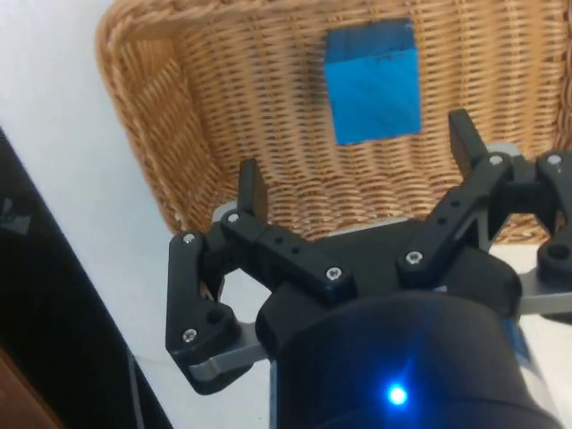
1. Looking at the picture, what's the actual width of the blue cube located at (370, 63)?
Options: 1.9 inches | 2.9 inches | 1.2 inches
1.9 inches
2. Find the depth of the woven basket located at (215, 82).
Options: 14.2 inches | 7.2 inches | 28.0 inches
14.2 inches
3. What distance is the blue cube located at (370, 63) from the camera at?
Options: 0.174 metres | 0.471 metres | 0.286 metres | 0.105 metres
0.286 metres
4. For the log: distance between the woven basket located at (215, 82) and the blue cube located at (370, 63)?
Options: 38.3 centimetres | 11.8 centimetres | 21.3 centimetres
11.8 centimetres
